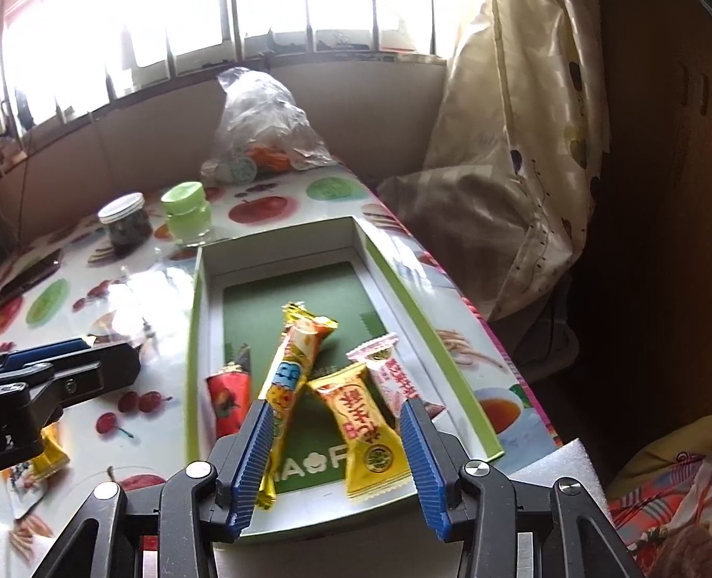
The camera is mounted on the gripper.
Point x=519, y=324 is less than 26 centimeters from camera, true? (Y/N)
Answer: N
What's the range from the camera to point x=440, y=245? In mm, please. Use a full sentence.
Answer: The z-distance from the camera to point x=440, y=245 is 607 millimeters.
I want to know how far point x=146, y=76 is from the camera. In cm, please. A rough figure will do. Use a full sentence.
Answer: The estimated depth of point x=146, y=76 from the camera is 45 centimeters.
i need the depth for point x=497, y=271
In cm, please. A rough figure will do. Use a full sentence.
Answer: Point x=497, y=271 appears at a camera distance of 55 centimeters.
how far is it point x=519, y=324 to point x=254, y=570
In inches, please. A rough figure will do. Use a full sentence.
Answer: Measured in 3D, the distance from point x=519, y=324 to point x=254, y=570 is 24 inches.
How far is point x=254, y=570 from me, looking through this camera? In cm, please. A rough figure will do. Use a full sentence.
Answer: Seen from the camera, point x=254, y=570 lies at a depth of 11 centimeters.
